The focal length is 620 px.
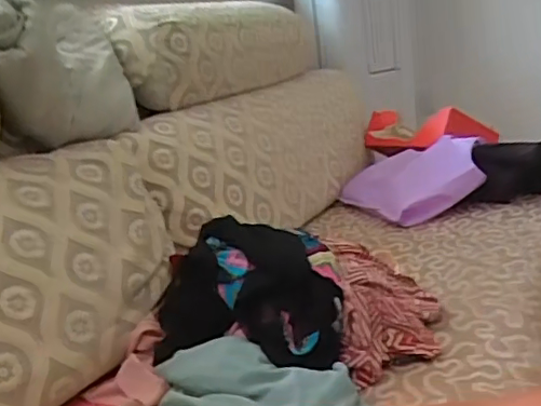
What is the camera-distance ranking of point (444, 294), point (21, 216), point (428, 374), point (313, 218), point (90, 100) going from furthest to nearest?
point (313, 218) → point (90, 100) → point (444, 294) → point (21, 216) → point (428, 374)

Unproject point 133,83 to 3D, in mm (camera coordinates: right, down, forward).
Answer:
(-244, -212, 1110)

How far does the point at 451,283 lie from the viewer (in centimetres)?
93.3

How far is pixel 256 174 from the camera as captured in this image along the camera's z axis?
1.129 m

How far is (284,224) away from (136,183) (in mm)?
330

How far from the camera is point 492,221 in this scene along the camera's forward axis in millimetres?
1099

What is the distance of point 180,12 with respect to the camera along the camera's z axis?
1102 mm

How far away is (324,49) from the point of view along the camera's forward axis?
1506 millimetres

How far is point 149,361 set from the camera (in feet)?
2.688

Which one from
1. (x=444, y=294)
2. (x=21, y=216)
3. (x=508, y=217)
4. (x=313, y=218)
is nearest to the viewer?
(x=21, y=216)

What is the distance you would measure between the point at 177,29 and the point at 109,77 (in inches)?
5.72

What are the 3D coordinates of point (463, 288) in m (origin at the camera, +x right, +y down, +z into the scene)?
(0.286, 0.127, 0.914)

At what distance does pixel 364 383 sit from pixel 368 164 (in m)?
0.708

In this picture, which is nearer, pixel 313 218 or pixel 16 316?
pixel 16 316

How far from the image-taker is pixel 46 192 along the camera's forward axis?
33.51 inches

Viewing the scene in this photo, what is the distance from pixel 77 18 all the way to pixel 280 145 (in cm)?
42.6

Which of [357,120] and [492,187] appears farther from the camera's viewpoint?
[357,120]

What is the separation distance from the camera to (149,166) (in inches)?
39.46

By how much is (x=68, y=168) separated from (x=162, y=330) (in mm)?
272

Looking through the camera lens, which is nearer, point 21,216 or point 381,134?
point 21,216

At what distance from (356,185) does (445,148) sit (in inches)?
7.67

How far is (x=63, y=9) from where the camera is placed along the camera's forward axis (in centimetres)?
108.0

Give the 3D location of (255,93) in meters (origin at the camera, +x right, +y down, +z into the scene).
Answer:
(-0.029, -0.210, 1.189)
